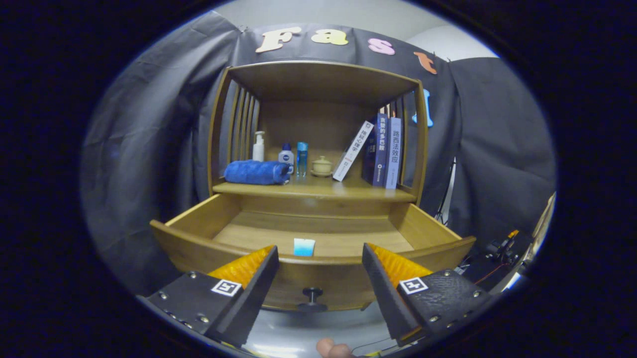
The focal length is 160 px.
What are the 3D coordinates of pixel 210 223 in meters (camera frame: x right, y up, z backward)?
(-0.254, -0.099, -0.300)

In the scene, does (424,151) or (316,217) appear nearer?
(424,151)

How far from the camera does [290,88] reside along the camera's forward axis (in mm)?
474

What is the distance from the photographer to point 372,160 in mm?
514

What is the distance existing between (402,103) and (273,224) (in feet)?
1.95

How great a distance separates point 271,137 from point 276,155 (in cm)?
9.4

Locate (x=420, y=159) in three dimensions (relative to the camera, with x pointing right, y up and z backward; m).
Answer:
(0.257, 0.079, -0.364)

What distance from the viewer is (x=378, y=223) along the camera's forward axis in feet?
1.58

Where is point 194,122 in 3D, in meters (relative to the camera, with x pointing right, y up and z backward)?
(-0.639, 0.366, -0.562)

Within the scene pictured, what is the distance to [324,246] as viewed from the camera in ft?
1.16

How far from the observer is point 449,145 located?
30.09 inches

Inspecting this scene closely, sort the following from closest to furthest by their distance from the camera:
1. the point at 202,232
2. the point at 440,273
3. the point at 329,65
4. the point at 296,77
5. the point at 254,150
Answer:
the point at 440,273
the point at 202,232
the point at 329,65
the point at 296,77
the point at 254,150

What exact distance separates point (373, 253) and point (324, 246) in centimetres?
25.9

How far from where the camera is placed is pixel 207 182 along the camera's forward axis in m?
0.66

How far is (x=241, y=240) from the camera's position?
0.33 m

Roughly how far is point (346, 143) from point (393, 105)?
278 mm

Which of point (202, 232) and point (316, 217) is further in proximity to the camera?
point (316, 217)

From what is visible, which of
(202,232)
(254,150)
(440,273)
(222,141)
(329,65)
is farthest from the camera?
(222,141)

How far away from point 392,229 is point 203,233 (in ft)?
1.61

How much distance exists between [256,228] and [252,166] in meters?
0.19

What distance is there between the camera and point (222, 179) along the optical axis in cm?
39.1

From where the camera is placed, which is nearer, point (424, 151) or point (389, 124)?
point (424, 151)

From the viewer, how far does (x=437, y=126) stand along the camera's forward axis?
2.378 ft
